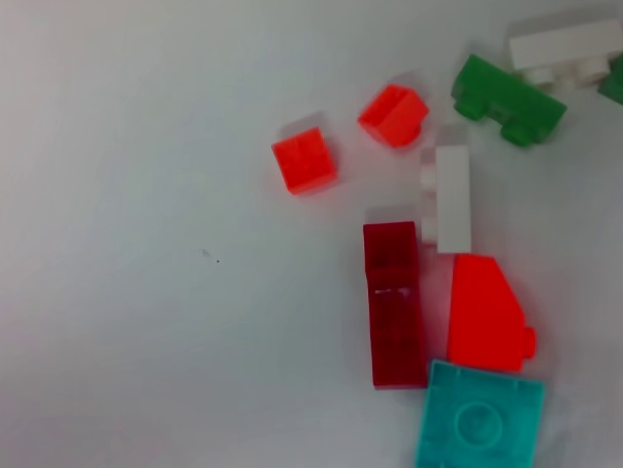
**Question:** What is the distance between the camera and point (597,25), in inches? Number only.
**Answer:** 7.1

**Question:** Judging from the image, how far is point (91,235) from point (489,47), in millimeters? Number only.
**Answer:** 141

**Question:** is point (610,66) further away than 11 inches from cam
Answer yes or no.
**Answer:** No.

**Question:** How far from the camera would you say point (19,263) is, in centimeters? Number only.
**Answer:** 20.9

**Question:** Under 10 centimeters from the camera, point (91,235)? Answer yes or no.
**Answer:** No.

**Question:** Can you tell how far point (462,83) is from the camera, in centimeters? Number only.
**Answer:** 18.4

